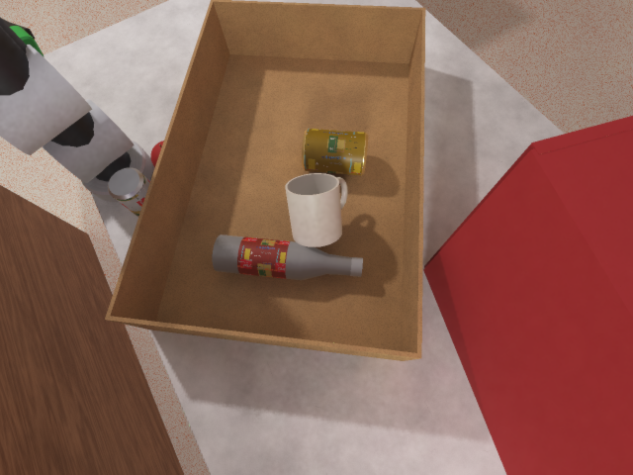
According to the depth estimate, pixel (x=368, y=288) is 56.0 centimeters from the camera.
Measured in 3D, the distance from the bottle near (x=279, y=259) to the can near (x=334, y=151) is 20.4 centimeters.
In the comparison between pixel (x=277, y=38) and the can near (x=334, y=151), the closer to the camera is the can near (x=334, y=151).
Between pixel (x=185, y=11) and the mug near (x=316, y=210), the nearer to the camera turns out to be the mug near (x=316, y=210).
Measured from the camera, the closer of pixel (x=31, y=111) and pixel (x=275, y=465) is pixel (x=31, y=111).
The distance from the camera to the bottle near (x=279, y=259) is 52.3 centimeters.
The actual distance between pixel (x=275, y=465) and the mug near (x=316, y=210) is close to 36.1 centimeters.
